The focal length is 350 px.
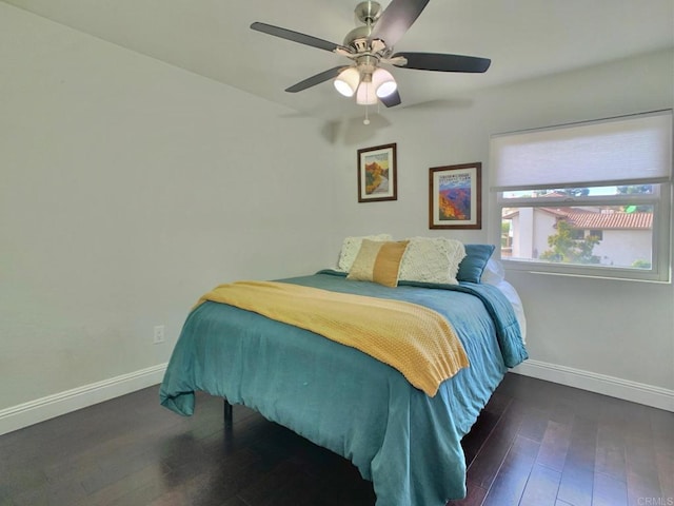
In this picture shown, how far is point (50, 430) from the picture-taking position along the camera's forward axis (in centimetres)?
201

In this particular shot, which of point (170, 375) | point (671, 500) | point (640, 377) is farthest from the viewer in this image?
point (640, 377)

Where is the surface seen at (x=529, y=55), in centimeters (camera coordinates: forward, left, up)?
(236, -131, 134)

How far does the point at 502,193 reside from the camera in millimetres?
2967

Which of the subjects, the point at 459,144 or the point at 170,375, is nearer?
the point at 170,375

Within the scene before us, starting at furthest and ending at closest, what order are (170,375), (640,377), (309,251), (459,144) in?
(309,251), (459,144), (640,377), (170,375)

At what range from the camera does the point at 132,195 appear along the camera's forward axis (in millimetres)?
2479

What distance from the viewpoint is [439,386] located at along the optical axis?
132 cm

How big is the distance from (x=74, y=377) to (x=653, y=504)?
3.15 metres

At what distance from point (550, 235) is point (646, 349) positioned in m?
0.98

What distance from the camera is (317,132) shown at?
3.89m

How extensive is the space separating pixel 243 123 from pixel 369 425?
2.77 m

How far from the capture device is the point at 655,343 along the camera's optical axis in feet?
7.71

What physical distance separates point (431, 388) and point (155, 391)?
2.16 m

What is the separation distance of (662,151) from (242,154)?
315cm

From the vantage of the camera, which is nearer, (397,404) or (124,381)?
(397,404)

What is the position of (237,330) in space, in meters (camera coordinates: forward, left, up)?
(1.79, 0.51, -0.40)

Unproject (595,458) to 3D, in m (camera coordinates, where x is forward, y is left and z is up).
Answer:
(1.76, -1.32, -1.04)

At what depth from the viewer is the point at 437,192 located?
10.8 ft

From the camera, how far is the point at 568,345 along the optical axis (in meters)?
2.67

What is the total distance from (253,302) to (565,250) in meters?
2.40

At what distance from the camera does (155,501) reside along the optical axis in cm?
148

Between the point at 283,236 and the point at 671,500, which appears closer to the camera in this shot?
the point at 671,500
